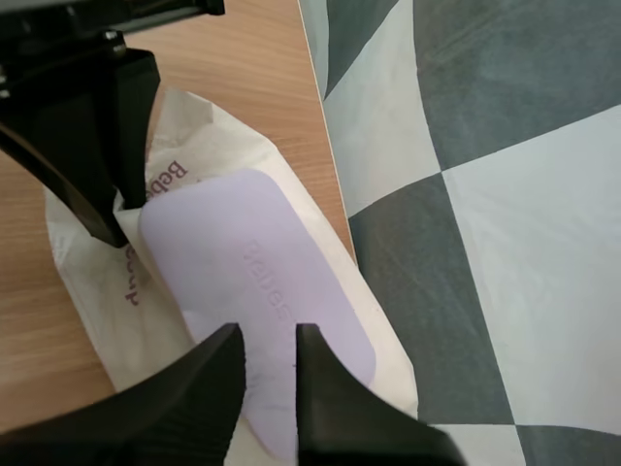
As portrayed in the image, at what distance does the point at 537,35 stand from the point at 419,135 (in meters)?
0.080

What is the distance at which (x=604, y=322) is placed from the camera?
17.4 centimetres

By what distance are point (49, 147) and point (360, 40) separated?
0.250 metres

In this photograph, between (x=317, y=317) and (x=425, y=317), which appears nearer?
(x=317, y=317)

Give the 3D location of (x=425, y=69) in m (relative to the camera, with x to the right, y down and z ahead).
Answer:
(0.073, -0.109, 0.243)

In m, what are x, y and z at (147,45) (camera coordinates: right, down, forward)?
(-0.102, -0.117, 0.228)

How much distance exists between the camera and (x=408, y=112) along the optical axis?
0.830 ft

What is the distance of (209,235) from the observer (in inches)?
5.67

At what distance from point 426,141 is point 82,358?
8.96 inches

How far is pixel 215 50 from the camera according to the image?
253mm

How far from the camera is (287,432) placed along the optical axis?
0.484 feet

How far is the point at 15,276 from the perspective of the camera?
0.559 feet

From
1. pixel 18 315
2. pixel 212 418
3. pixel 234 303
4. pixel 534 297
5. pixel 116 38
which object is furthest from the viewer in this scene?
pixel 534 297

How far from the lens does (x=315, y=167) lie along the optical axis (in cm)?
27.7

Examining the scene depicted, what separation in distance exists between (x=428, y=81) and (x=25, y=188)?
23.5cm

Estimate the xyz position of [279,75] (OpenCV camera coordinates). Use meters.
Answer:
(-0.024, -0.120, 0.277)

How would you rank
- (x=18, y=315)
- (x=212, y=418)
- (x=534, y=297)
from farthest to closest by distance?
(x=534, y=297), (x=18, y=315), (x=212, y=418)

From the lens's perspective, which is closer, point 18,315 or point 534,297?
point 18,315

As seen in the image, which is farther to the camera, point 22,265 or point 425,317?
point 425,317

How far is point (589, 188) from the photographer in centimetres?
17.8

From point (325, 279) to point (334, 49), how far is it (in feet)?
0.771

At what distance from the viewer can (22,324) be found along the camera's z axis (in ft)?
0.551

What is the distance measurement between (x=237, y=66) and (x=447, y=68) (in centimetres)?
13.9
